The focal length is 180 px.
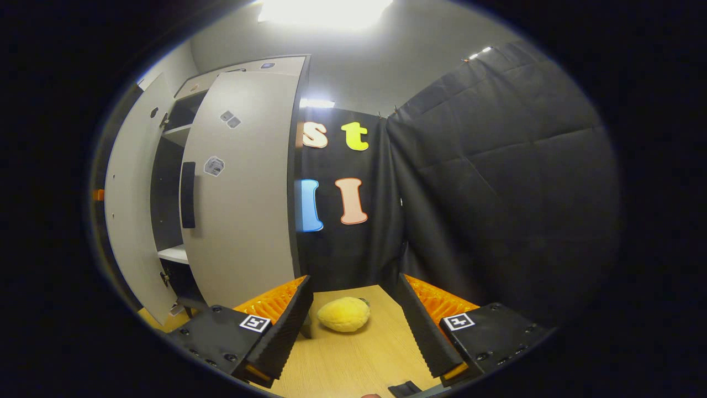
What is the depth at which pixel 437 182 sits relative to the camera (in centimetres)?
84.3

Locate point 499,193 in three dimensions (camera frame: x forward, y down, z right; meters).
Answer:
(0.518, -0.043, 0.567)

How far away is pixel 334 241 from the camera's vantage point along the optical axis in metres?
1.010

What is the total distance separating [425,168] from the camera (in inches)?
36.23

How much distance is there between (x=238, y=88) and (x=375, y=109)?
1525 millimetres

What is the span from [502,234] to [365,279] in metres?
0.873

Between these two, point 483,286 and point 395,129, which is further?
point 395,129

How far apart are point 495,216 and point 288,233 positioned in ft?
2.396

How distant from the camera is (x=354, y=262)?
3.440ft

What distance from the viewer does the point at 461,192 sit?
701 mm

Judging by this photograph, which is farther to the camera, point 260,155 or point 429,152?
point 429,152

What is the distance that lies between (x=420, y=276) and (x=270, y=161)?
1.036 meters

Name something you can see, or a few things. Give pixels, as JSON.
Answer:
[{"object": "tabletop", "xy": [353, 362]}]

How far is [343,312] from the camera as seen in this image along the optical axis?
1.695 feet

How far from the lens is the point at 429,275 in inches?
34.30

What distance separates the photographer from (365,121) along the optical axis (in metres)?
1.237

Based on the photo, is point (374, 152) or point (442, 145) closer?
point (442, 145)

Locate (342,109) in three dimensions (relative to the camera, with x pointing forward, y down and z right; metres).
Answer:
(1.189, -0.822, -0.091)
